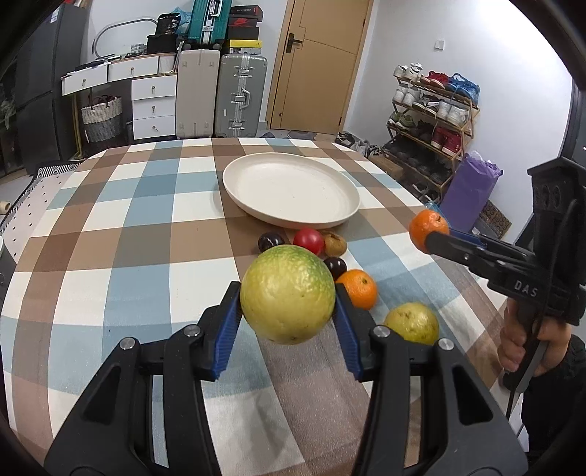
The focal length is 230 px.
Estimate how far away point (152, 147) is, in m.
0.484
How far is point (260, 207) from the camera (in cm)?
35.0
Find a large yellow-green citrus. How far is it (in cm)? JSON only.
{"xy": [288, 294], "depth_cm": 9.1}
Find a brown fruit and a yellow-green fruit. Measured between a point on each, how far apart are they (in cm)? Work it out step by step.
Brown fruit: at (335, 244), depth ~ 28.2 cm
Yellow-green fruit: at (412, 322), depth ~ 17.1 cm
Offset in the image plane ~ 8.5 cm
Depth offset = 28.2 - 17.1 = 11.1 cm
Distance = sqrt(offset in the image plane**2 + depth offset**2) = sqrt(8.5**2 + 11.1**2) = 14.0 cm
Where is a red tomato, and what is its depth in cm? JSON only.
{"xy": [308, 240], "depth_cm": 27.4}
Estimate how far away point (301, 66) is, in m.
2.090
